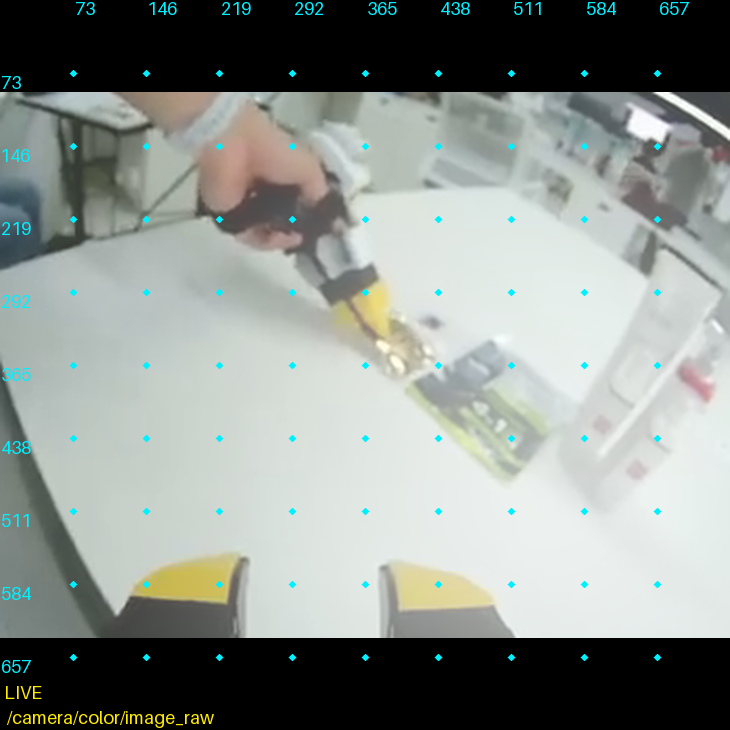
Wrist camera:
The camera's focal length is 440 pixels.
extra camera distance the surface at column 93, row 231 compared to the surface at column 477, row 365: 116.7 cm
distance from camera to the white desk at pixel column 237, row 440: 27.8 cm
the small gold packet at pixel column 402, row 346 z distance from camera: 38.8 cm
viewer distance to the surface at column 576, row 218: 214.7 cm
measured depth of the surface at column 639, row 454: 28.5 cm
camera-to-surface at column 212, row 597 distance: 8.0 cm
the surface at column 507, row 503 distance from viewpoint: 30.2 cm
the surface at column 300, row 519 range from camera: 24.8 cm
